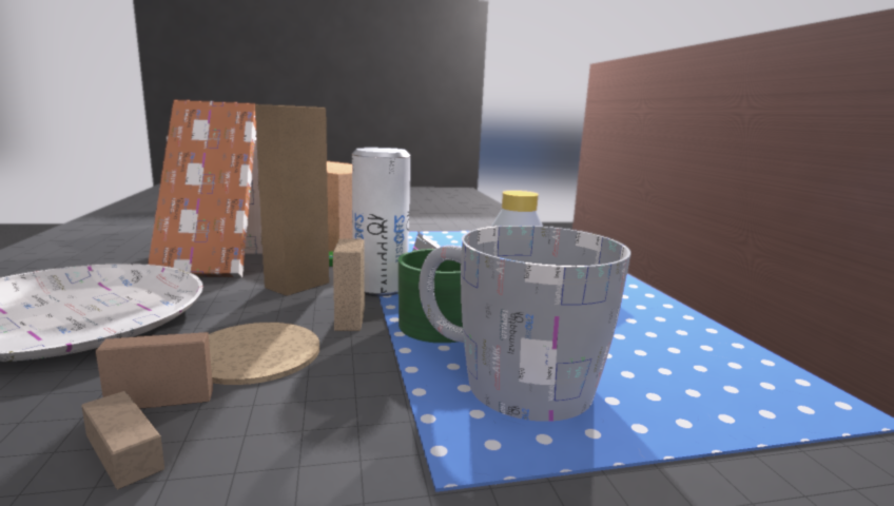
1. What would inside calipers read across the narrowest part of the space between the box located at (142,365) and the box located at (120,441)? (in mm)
12
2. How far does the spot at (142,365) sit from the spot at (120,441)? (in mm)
61
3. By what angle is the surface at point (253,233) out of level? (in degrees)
90
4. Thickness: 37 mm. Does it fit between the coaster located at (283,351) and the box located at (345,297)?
no
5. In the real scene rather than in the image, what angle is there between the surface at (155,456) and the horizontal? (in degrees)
90
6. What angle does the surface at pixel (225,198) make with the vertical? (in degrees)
35
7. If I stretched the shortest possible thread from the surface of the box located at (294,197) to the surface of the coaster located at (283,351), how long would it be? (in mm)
71
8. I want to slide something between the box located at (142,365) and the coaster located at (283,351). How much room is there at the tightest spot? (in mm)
8
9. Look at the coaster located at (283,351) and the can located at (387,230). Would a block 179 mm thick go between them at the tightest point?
no
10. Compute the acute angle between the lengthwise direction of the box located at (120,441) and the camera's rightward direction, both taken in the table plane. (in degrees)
44
